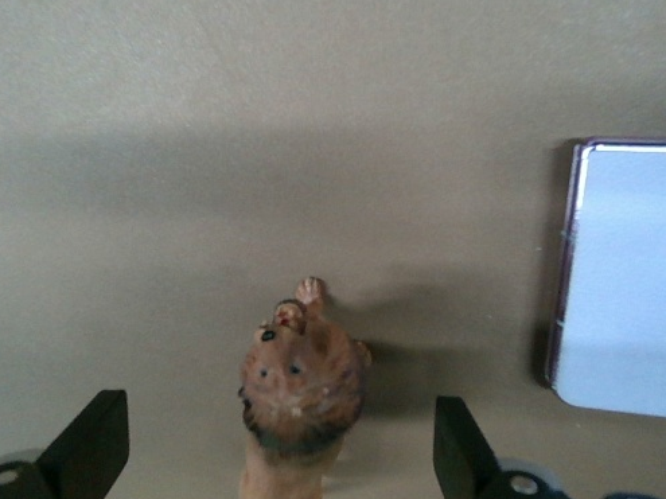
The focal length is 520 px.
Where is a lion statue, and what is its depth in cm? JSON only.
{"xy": [291, 418], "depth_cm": 12.1}
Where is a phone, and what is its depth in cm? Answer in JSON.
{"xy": [647, 277], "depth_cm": 14.7}
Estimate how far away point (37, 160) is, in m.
0.200
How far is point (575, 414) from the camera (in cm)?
18.0
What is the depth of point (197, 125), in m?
0.182
